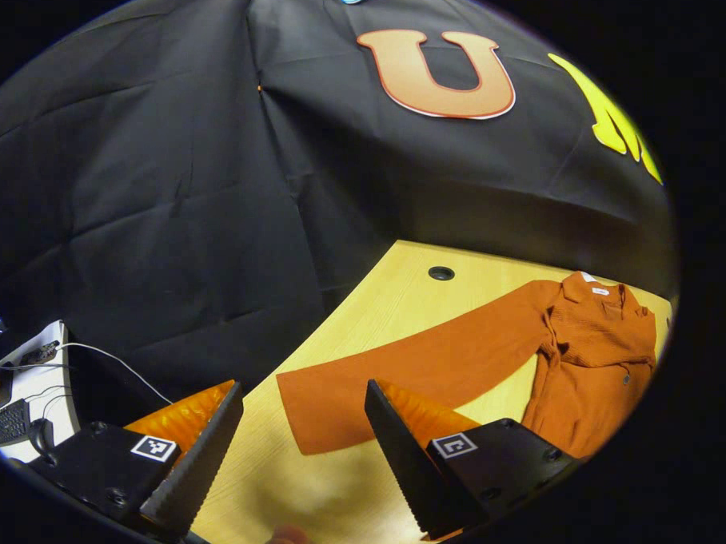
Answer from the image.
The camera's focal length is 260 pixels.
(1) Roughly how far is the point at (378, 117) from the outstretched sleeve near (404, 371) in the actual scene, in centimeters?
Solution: Close to 48.8 cm.
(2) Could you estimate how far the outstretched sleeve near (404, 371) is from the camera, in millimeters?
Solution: It's roughly 260 mm from the lens.
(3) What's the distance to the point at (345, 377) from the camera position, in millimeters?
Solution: 254 mm from the camera.
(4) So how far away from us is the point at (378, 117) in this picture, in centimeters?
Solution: It's 41.9 cm away.
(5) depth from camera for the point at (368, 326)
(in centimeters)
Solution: 33.8 cm, roughly.
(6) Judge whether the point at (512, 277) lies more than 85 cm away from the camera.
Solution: No.
